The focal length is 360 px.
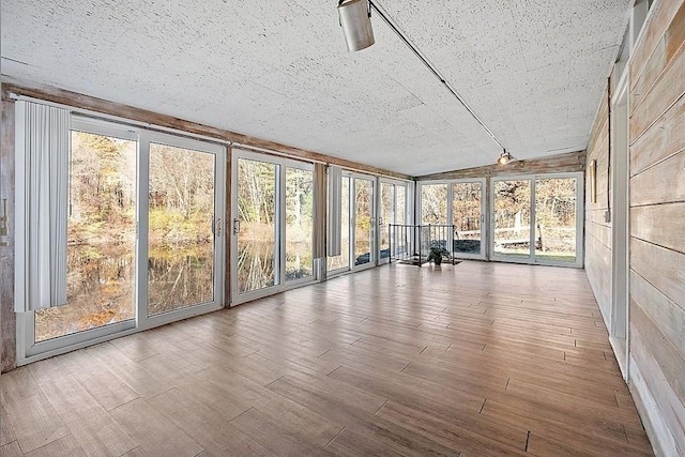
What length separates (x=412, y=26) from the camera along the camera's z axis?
223cm

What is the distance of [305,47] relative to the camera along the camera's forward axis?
240cm

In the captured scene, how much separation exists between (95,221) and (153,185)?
60 cm

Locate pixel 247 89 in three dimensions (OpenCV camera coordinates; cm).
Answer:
(-80, -117, 300)

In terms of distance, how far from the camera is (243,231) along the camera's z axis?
4391 millimetres

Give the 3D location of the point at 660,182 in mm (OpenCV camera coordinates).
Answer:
(1458, -211, 1629)

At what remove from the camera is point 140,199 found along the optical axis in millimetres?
3295

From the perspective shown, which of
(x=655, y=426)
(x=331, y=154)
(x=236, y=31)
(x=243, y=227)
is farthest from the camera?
(x=331, y=154)

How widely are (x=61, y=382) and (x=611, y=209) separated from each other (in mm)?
4335

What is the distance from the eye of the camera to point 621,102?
9.42 ft

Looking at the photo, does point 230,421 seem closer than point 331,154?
Yes

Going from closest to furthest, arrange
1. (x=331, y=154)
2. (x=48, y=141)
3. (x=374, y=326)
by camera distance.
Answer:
(x=48, y=141) → (x=374, y=326) → (x=331, y=154)

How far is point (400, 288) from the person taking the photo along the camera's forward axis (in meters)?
5.12

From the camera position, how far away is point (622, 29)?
2.36 meters

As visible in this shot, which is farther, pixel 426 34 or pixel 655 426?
pixel 426 34

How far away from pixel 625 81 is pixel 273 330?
3433 millimetres

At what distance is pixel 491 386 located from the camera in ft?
7.42

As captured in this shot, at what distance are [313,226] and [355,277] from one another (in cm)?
124

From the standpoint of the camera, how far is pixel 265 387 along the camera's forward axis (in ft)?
7.45

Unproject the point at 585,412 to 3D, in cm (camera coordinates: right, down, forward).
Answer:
(135, 102, 197)

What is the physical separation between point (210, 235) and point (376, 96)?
2.33 metres

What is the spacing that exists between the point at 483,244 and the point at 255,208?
5548 millimetres

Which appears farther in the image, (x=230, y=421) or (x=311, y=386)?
(x=311, y=386)
